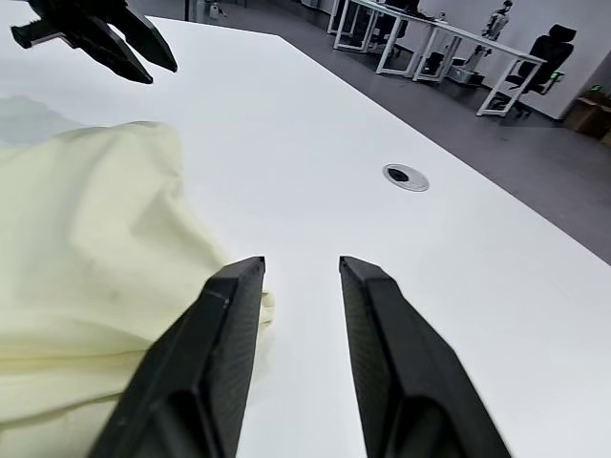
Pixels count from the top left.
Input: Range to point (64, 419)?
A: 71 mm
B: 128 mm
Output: B
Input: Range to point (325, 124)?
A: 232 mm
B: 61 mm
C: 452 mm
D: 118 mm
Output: C
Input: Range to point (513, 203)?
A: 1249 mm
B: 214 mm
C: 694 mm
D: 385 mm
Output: D
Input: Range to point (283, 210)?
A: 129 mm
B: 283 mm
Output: B
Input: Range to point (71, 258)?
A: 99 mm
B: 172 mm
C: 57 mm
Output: B
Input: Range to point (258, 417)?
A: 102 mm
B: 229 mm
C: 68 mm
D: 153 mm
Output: D
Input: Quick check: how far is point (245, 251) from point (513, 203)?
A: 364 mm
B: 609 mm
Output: A
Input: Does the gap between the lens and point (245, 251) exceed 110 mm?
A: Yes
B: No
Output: A
